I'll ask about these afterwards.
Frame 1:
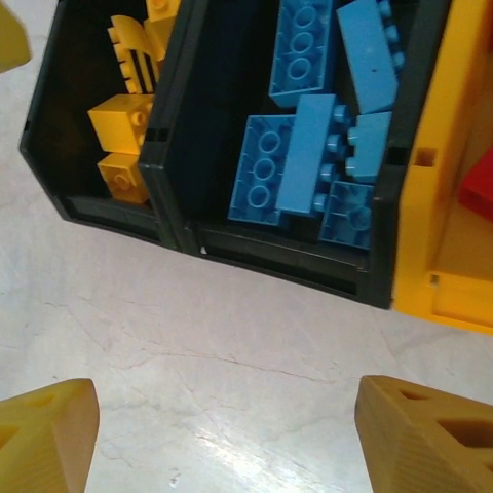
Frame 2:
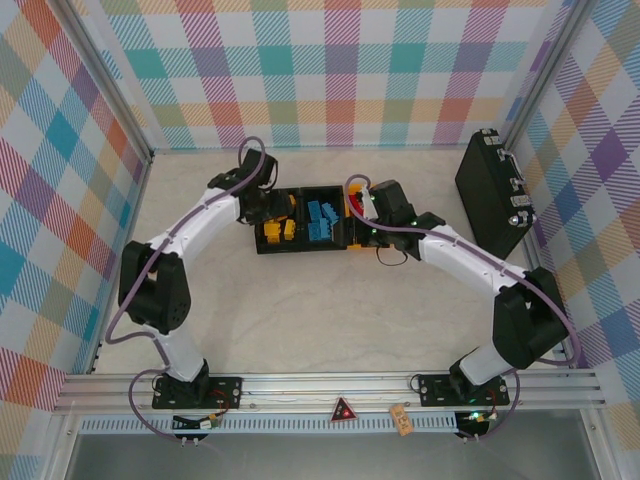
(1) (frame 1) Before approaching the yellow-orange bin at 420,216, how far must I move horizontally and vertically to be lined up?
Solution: right by 67 millimeters / up by 21 millimeters
